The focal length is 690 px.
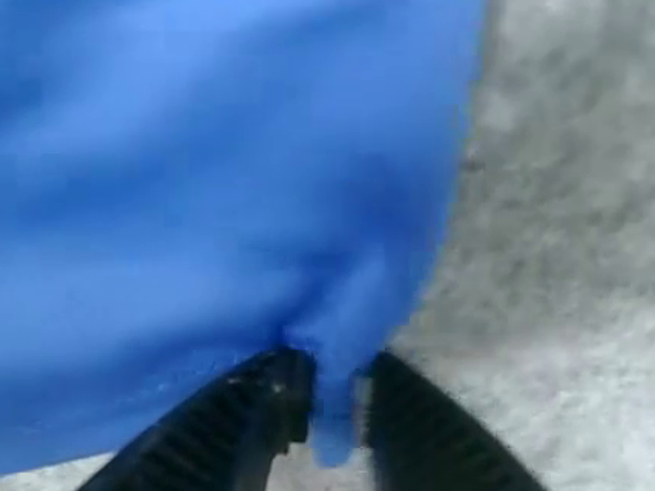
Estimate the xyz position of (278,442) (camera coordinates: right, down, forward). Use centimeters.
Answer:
(-0.8, 3.4, 11.9)

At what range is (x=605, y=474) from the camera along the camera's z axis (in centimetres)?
15.0

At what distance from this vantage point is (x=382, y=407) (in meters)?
0.113

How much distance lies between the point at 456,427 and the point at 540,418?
0.040 metres

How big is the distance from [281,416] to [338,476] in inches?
1.34

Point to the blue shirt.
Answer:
(178,138)

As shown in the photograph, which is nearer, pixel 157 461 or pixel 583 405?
pixel 157 461

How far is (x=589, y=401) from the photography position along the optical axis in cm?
13.6

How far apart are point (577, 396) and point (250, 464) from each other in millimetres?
68

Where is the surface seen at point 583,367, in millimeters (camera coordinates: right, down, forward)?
(48, 23, 130)

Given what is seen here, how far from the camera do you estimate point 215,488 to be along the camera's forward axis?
95 millimetres

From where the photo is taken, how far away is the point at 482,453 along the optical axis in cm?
10.0

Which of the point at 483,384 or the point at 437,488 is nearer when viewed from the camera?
the point at 437,488

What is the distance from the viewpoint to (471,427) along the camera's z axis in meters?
0.106

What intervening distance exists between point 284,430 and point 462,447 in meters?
0.034

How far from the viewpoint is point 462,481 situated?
95 mm

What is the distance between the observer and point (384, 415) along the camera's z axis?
111 mm
